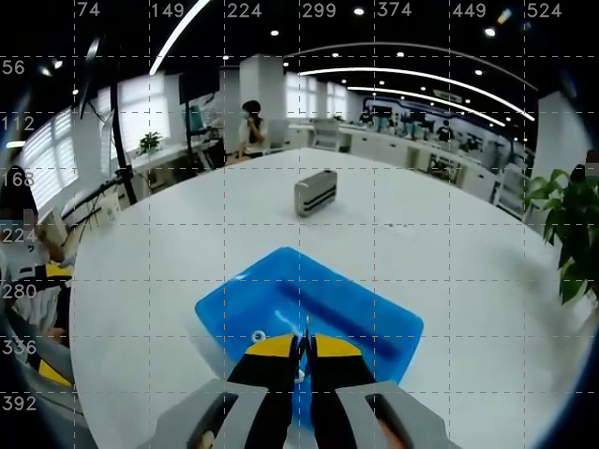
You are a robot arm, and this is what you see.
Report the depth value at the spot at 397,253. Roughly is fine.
The estimated depth of the spot at 397,253 from the camera is 293 mm.

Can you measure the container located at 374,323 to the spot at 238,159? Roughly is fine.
The real-world distance between the container located at 374,323 and the spot at 238,159 is approximately 2198 mm.

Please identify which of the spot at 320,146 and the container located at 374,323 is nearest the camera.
Of the two, the spot at 320,146 and the container located at 374,323, the one nearest the camera is the container located at 374,323.

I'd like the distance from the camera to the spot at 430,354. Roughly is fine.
The spot at 430,354 has a depth from the camera of 153 mm.

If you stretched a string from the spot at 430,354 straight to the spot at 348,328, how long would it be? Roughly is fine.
Between the spot at 430,354 and the spot at 348,328, the distance is 99 mm.

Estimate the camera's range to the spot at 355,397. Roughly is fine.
In this image, the depth of the spot at 355,397 is roughly 47 mm.

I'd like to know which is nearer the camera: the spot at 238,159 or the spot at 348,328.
Of the spot at 238,159 and the spot at 348,328, the shallower in depth is the spot at 348,328.

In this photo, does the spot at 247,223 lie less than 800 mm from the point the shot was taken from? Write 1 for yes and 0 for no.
1

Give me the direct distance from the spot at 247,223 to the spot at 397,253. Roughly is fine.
The 3D distance between the spot at 247,223 and the spot at 397,253 comes to 271 mm.

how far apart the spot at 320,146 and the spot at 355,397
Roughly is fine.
The estimated distance from the spot at 355,397 to the spot at 320,146 is 3109 mm.

